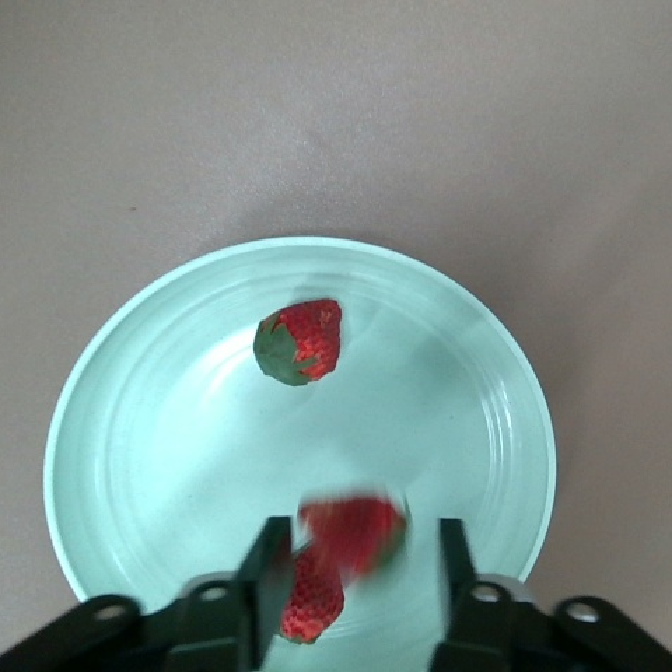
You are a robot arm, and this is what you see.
> Would the left arm have the shorter reach to the mint-green plate at (179, 447), if arms stood at the photo's left and right edges?
yes
> To get the mint-green plate at (179, 447) more centred, should the arm rotate the camera a bit right?
no
